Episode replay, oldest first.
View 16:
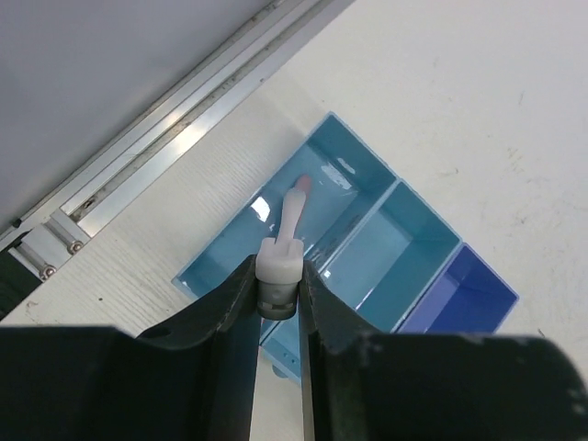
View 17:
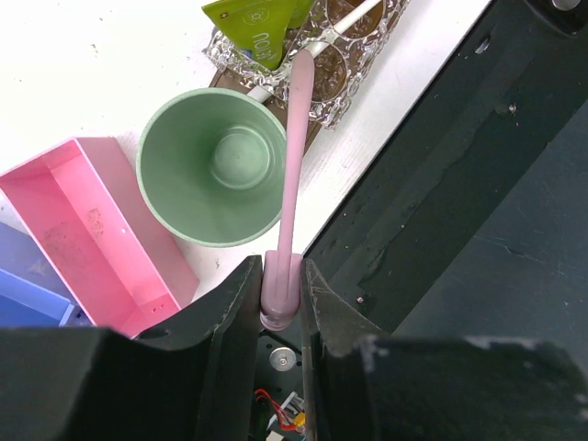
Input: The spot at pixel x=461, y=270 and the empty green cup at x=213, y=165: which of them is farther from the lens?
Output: The spot at pixel x=461, y=270.
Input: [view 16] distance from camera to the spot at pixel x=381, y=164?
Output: 10.7in.
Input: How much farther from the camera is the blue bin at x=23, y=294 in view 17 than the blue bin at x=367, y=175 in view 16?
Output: 2.3in.
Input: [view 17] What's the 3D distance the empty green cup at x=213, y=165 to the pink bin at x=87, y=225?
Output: 5.7in.
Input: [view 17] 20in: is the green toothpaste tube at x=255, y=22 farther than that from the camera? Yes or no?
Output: No.
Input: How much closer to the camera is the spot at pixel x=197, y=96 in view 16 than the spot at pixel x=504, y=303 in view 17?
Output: 2.7in.
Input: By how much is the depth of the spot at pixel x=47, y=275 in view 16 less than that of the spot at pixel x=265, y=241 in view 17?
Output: 2.7in.
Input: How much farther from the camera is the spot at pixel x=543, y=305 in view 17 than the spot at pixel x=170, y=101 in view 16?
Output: 2.8in.
